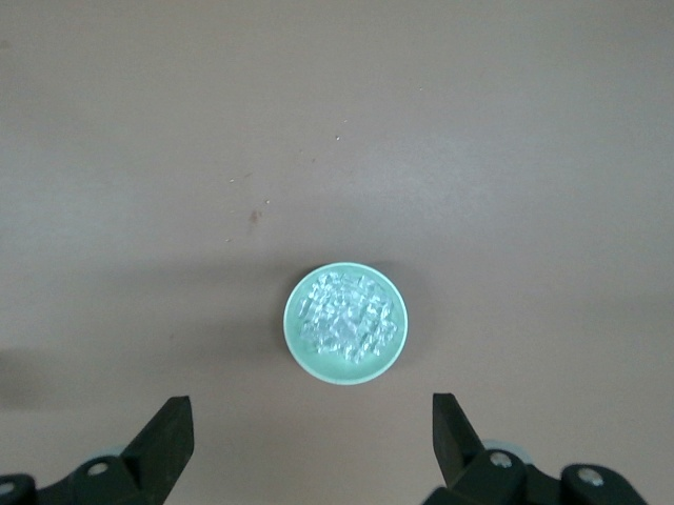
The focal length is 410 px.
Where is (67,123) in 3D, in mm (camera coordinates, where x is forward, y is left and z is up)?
(487, 327, 158)

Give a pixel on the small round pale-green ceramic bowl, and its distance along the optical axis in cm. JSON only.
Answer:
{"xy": [345, 321], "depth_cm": 47.1}

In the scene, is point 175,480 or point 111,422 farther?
point 111,422

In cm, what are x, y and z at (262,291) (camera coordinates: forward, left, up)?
(49.6, 9.3, -4.6)

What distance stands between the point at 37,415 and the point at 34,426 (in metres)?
0.016

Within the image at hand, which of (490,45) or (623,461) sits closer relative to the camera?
(490,45)

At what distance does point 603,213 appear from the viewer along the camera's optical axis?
0.474 meters

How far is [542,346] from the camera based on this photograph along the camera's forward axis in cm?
48.9

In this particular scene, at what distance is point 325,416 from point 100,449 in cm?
29.6

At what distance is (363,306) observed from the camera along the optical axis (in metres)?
0.469

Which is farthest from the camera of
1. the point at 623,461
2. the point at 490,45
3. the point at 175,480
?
the point at 623,461

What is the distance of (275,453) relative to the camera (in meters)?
0.512

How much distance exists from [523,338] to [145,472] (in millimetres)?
468

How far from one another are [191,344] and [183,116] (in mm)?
277

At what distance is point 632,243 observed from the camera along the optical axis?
0.475m

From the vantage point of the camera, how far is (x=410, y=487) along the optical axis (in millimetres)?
510

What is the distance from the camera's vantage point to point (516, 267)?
48.2 cm

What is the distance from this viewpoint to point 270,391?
505mm
